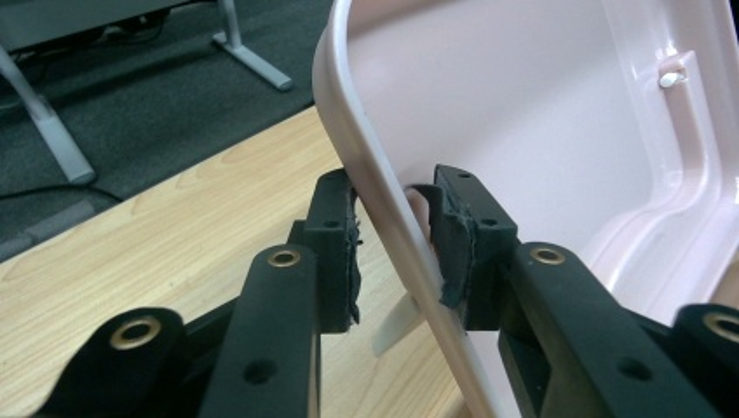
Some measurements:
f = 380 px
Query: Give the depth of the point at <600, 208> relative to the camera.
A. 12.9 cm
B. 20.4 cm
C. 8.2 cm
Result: B. 20.4 cm
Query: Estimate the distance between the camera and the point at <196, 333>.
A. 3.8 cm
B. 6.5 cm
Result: B. 6.5 cm
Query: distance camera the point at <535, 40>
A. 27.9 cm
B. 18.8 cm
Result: B. 18.8 cm
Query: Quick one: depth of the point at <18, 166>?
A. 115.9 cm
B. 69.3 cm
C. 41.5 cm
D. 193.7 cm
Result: A. 115.9 cm
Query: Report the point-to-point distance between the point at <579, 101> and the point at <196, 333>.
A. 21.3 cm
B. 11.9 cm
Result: A. 21.3 cm
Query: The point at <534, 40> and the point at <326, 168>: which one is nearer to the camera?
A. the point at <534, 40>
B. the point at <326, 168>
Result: A. the point at <534, 40>
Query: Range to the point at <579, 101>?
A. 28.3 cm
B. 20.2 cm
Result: B. 20.2 cm
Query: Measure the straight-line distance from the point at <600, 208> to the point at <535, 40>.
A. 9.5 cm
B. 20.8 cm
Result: A. 9.5 cm
